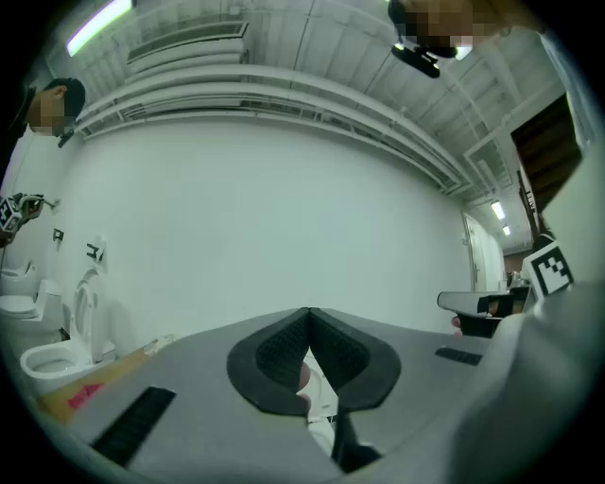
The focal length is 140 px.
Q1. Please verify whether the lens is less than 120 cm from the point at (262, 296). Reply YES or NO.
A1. YES

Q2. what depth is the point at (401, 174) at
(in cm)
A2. approximately 140.6 cm

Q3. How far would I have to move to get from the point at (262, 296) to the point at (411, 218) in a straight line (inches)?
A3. approximately 60.7 in

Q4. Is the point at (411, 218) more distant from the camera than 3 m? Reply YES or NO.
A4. NO

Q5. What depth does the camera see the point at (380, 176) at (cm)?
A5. approximately 128.2 cm

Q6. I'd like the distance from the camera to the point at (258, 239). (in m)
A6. approximately 0.858 m

